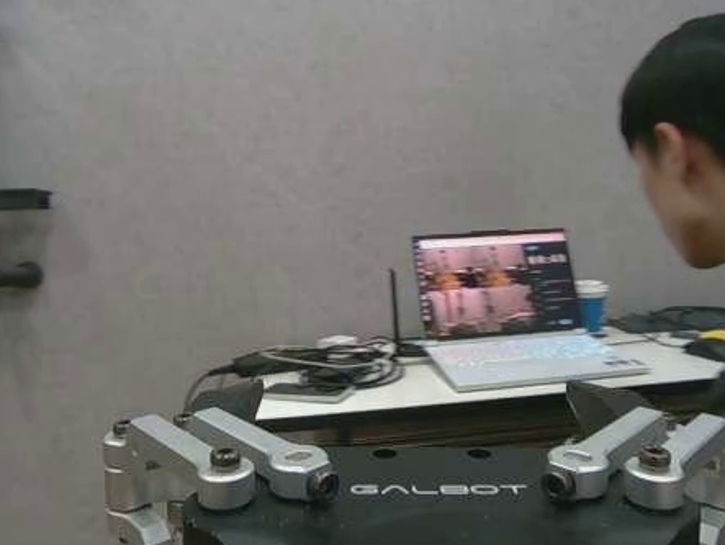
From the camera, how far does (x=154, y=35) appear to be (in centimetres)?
139.2

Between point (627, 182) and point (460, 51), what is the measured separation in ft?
1.696

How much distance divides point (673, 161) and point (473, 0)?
99.3cm

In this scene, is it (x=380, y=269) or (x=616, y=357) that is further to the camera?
(x=380, y=269)

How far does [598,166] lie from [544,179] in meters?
0.143

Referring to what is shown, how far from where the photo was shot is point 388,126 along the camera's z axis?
146.5 cm

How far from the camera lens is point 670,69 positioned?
60.4 centimetres

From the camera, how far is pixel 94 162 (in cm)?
140.0

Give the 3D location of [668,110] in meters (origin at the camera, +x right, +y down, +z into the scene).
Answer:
(0.301, -0.160, 0.610)

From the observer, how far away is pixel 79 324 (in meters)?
1.425

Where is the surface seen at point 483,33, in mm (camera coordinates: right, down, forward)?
(285, -563, 1471)

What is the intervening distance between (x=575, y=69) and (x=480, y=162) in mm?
329

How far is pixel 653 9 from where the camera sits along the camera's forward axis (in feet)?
4.961

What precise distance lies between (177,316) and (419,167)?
25.39 inches

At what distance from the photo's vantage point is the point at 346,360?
1.228 meters

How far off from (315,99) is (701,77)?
983 mm

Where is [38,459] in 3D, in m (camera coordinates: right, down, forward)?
(-0.709, 0.408, 1.439)

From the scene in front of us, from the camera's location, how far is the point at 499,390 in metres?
1.033

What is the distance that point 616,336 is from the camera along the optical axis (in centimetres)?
139.0

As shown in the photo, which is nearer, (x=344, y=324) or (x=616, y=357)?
(x=616, y=357)

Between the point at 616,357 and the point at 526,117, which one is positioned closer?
the point at 616,357
